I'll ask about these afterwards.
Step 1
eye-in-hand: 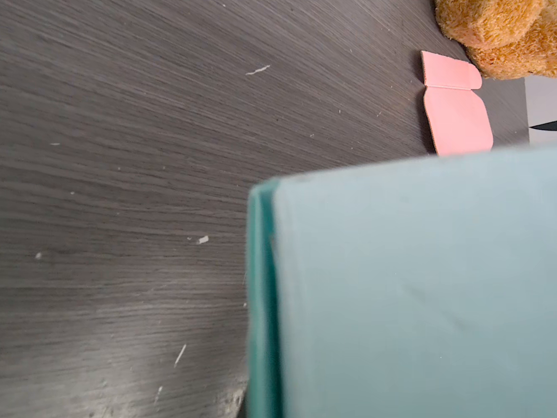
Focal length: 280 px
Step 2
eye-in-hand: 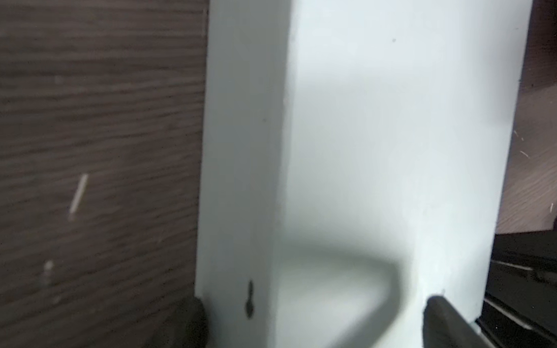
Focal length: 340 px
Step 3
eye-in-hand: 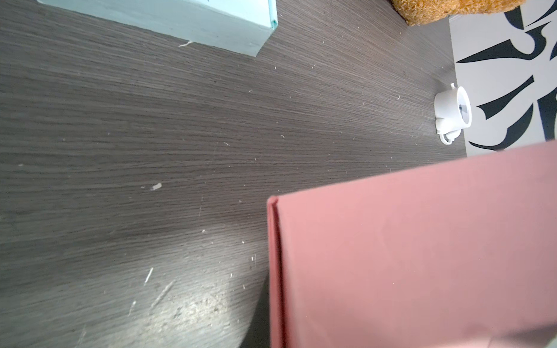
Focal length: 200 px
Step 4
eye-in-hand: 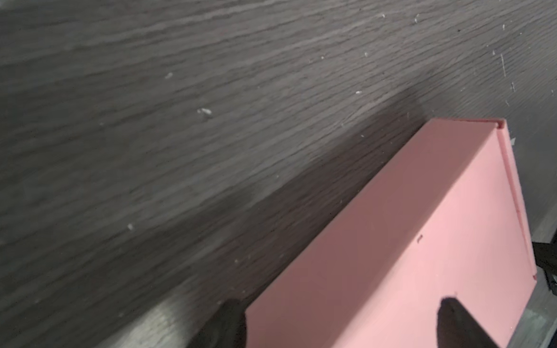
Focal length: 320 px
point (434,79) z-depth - 16.4 cm
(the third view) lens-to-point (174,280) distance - 15.4 cm
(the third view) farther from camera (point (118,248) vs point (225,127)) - Point (225,127)
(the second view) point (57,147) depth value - 8.2 cm
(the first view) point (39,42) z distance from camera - 12.9 cm
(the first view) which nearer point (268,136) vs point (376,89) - Point (268,136)
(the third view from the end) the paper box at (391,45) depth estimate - 7.6 cm
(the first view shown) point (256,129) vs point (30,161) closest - Point (30,161)
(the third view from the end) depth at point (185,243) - 10.6 cm
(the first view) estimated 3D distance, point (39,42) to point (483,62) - 51.3 cm
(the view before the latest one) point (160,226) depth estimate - 15.1 cm
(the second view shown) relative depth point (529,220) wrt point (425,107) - 17.8 cm
